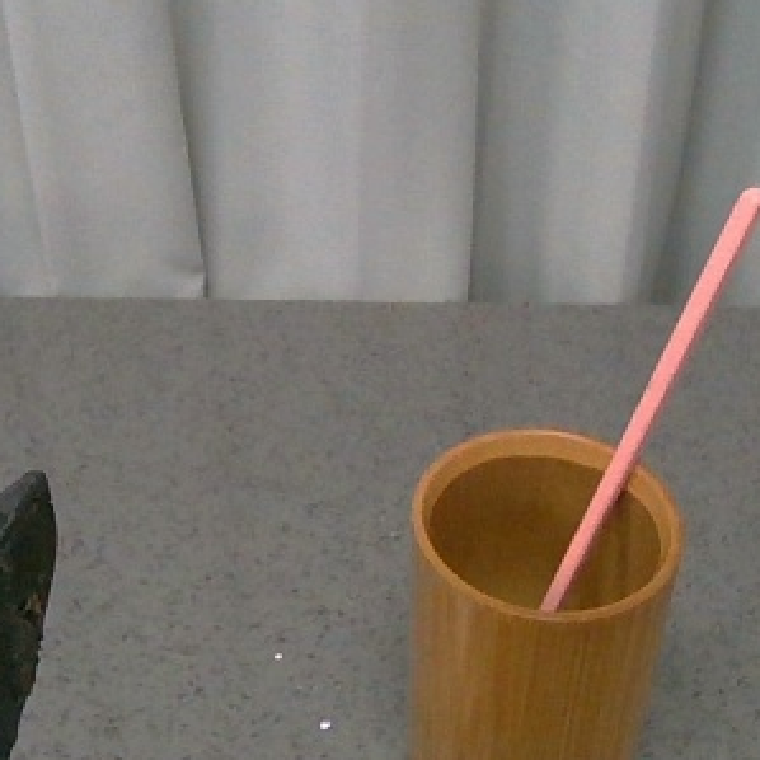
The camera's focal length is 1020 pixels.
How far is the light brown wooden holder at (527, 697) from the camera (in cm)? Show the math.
Actual span ≈ 7.4 cm
Opposite edges: (413, 647), (657, 651)
Apparent span = √((657 - 413)² + (651 - 647)²) = 244 px
Depth = focal length × actual span / apparent span = 1020 × 7.4 / 244 = 30.9 cm
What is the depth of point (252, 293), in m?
0.69
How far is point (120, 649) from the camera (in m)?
0.42
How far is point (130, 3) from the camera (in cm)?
55.9
